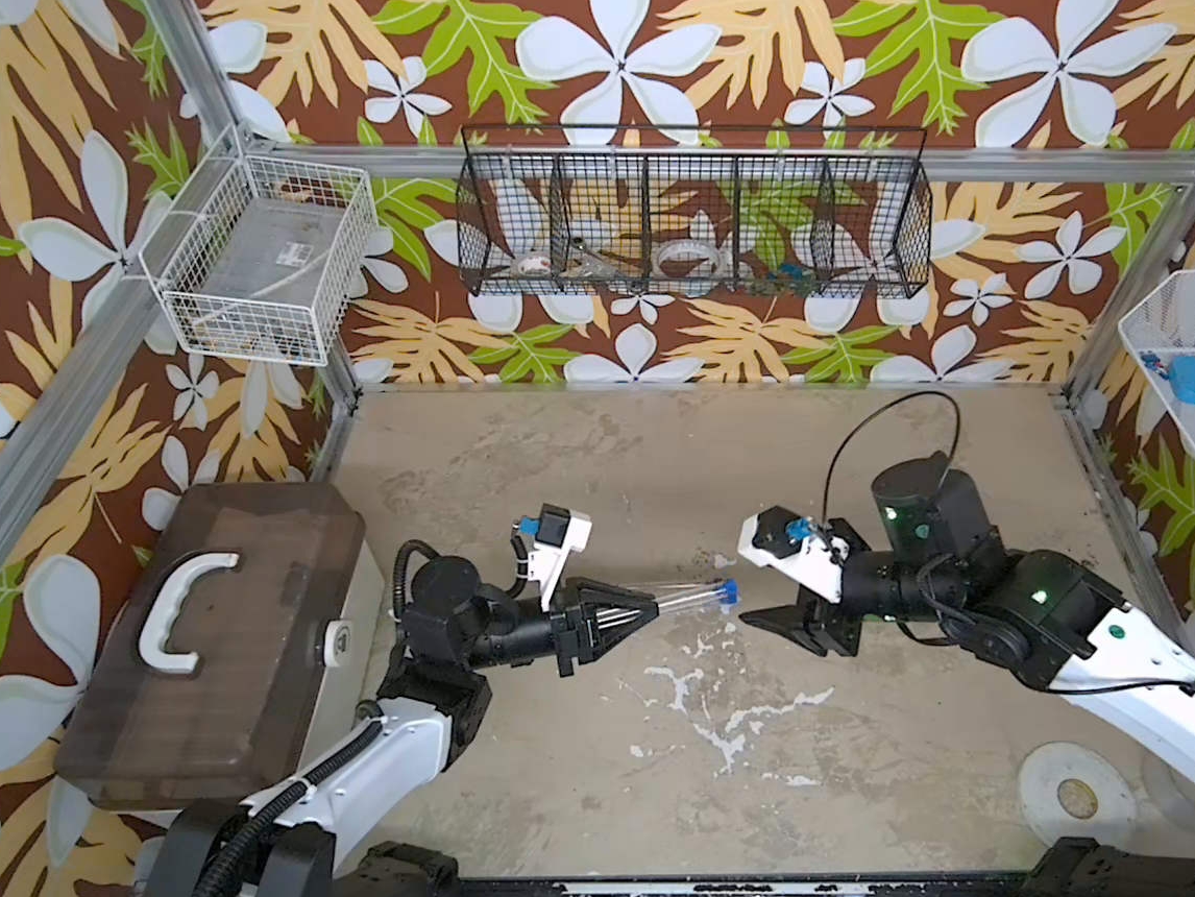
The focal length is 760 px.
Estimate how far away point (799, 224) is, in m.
1.00
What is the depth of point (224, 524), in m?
0.87
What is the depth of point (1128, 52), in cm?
85.9
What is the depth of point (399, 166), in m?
0.92
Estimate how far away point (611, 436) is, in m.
1.17
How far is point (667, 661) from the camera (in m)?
0.94
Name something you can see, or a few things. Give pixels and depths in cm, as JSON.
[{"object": "white wire basket", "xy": [261, 259], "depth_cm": 87.2}, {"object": "black wire basket", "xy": [558, 212], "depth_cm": 98.8}, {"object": "white tape roll", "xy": [1064, 790], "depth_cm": 83.8}, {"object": "brown plastic case", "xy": [206, 660], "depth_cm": 72.2}]
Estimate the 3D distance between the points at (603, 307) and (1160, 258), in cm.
78.3
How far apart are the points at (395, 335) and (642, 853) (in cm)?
82.5
